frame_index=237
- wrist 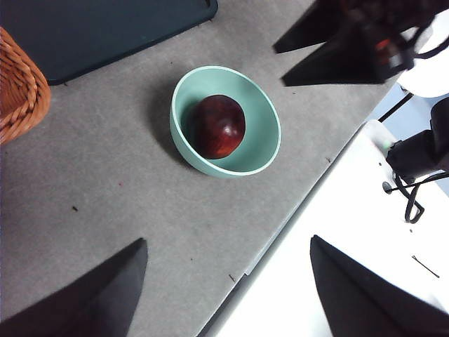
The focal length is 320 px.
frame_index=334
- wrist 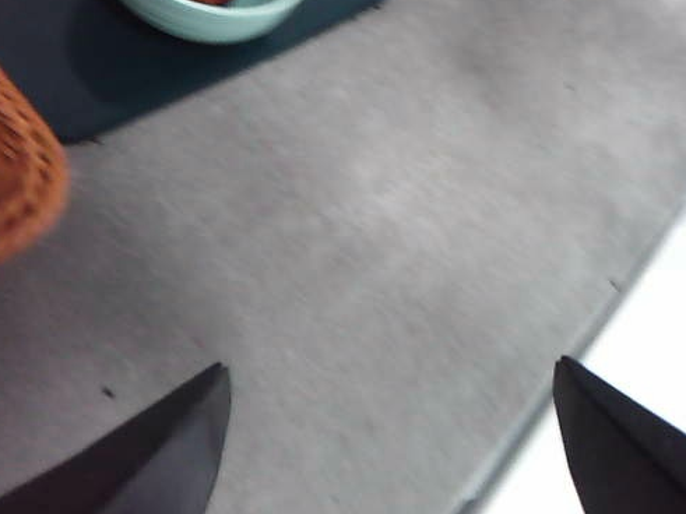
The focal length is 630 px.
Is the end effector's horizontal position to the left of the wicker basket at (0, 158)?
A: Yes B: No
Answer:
B: No
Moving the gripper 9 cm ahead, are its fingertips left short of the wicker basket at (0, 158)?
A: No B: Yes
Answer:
B: Yes
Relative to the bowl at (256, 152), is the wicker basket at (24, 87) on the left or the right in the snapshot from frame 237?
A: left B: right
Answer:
A: left
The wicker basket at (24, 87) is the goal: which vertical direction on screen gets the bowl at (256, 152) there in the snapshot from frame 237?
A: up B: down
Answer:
A: up
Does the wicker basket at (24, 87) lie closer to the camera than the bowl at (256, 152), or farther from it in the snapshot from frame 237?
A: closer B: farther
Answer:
A: closer
